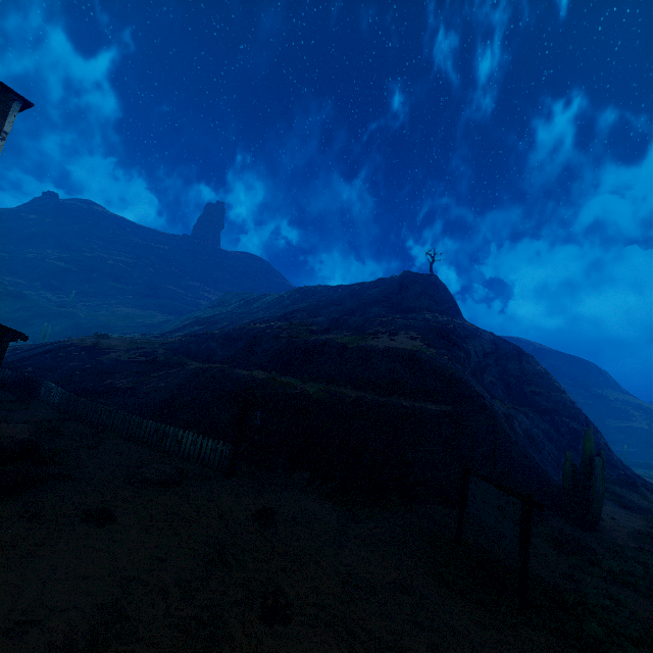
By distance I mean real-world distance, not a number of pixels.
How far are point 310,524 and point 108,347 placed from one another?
26408 millimetres

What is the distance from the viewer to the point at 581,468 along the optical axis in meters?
14.3

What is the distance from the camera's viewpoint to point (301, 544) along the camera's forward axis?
783 cm

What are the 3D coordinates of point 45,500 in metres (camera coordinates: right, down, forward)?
(-6.56, 4.06, 7.62)

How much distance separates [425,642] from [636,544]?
44.5 ft

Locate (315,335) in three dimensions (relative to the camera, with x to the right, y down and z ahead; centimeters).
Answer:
(-92, 75, 2814)

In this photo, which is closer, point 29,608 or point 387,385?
point 29,608

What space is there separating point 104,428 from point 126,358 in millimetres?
14162

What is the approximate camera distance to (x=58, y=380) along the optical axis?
2255cm

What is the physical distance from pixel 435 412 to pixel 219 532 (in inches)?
424

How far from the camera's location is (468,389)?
56.4ft

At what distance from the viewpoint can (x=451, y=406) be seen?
53.7ft

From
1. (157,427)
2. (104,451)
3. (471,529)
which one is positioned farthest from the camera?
(157,427)

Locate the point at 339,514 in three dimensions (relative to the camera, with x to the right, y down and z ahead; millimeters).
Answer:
(388, 5730, 9938)

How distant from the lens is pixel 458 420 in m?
15.4

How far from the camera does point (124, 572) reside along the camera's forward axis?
5.59m

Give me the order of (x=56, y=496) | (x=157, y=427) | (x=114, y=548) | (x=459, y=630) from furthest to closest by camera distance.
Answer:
1. (x=157, y=427)
2. (x=56, y=496)
3. (x=114, y=548)
4. (x=459, y=630)

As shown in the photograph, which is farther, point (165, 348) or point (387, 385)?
point (165, 348)

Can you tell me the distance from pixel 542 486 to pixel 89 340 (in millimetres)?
35147

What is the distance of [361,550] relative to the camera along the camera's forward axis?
821 cm

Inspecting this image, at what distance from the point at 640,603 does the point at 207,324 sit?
157 ft

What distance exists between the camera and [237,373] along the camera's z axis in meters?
18.1

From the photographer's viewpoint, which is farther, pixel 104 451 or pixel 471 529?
pixel 104 451
